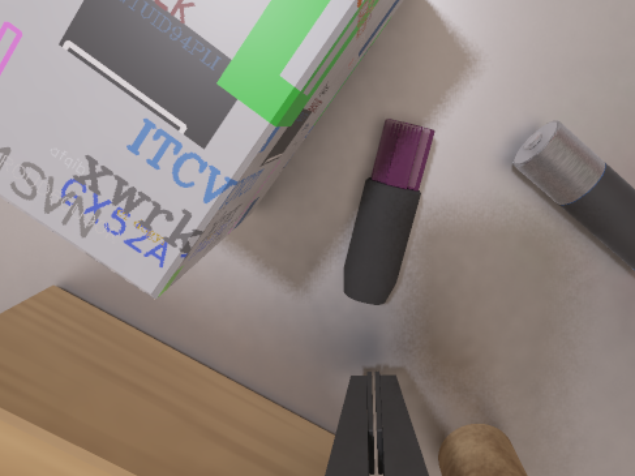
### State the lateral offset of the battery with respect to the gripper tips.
right 5.4 cm

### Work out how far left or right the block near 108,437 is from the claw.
left 5.5 cm

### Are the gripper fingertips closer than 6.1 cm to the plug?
yes

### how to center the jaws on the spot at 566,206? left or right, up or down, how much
right 4.6 cm, up 4.6 cm

